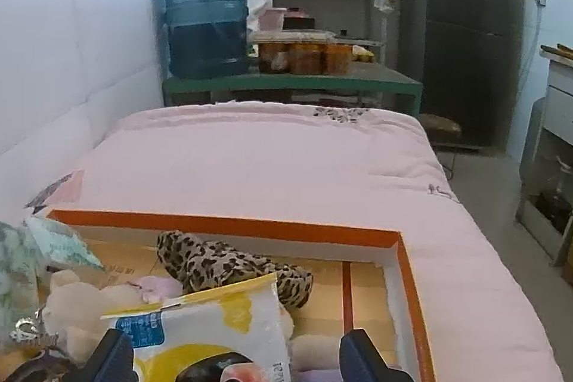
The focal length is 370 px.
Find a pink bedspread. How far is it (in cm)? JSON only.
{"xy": [276, 152], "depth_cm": 47.3}
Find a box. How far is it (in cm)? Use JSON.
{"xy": [222, 224], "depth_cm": 28.0}
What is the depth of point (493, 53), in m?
1.598
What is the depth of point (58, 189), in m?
0.430
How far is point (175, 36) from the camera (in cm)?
102.7
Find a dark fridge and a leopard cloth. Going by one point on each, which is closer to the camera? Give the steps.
Dark fridge: pixel (455, 21), depth ≈ 152.9 cm
Leopard cloth: pixel (234, 266), depth ≈ 18.2 cm
Compare the depths: 18.2 < 152.9
Closer: leopard cloth
